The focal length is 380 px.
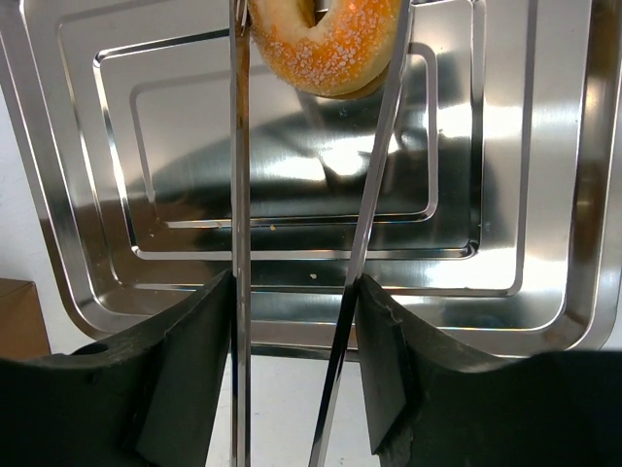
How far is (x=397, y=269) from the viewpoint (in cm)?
21.9

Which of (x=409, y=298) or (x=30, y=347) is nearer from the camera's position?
(x=409, y=298)

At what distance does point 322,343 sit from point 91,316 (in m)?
0.177

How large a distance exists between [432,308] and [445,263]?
2.9 centimetres

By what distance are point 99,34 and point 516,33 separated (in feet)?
0.745

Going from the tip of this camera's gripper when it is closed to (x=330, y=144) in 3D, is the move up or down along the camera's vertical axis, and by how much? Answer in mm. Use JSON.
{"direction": "up", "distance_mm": 68}

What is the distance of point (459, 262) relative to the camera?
209mm

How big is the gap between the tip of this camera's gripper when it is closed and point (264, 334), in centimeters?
11.6

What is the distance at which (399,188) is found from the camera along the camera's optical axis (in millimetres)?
206

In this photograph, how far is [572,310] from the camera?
19.8 centimetres

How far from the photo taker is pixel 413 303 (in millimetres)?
222

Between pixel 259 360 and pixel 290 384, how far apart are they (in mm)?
27

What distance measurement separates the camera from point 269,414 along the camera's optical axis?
0.275 metres

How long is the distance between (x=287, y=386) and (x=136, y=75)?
222 millimetres

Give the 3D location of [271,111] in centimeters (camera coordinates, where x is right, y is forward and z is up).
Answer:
(-2.2, 21.2, 7.1)

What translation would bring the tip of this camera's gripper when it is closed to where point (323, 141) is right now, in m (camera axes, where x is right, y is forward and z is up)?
(0.013, 0.060, 0.070)

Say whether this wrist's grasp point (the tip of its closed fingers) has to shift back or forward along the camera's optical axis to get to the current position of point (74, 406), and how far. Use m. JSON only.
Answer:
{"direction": "back", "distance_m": 0.107}

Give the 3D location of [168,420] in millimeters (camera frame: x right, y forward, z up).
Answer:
(-23, 61, -29)

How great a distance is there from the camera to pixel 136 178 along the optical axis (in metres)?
0.246

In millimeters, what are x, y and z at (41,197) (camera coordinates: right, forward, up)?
(-188, 262, 29)

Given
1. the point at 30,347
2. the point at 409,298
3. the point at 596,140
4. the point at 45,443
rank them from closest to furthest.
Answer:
the point at 45,443
the point at 596,140
the point at 409,298
the point at 30,347

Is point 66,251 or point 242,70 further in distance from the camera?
point 66,251

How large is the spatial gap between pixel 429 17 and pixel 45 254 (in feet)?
0.996

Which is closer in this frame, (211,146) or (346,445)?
(211,146)

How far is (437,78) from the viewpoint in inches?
7.35

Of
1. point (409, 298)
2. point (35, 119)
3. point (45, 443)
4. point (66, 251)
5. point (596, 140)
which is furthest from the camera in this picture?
point (66, 251)

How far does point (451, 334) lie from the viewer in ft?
0.720
